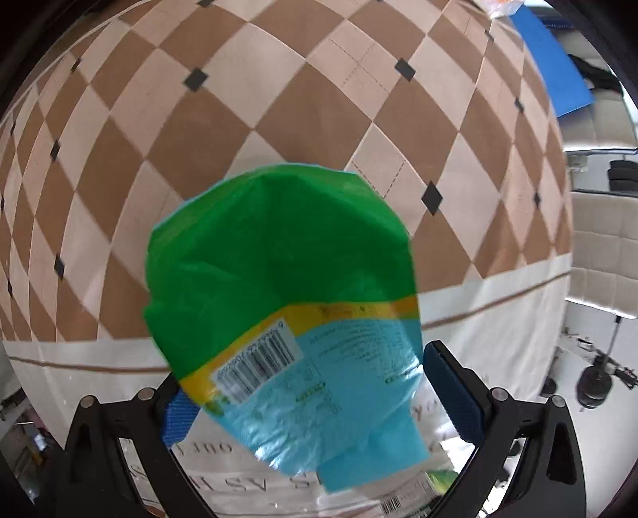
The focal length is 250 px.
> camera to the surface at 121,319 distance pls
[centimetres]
11.4
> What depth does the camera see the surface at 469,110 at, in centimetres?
12.1
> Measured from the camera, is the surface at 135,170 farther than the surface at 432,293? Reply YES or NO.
NO.
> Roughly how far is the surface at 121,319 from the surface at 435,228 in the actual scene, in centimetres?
20.3
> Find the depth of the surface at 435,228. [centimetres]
13.4
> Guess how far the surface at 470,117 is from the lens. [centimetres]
12.2
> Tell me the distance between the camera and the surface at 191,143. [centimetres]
10.3
